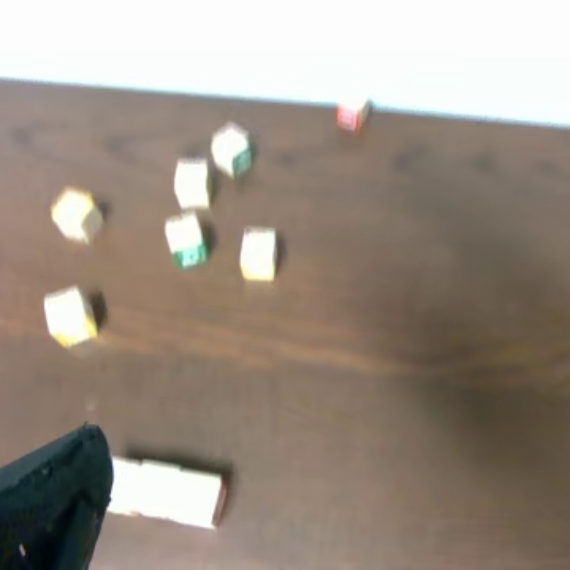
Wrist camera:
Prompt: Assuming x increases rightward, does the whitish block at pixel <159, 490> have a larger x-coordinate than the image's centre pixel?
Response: no

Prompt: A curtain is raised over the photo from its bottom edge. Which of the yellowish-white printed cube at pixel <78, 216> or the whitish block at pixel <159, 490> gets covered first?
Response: the whitish block

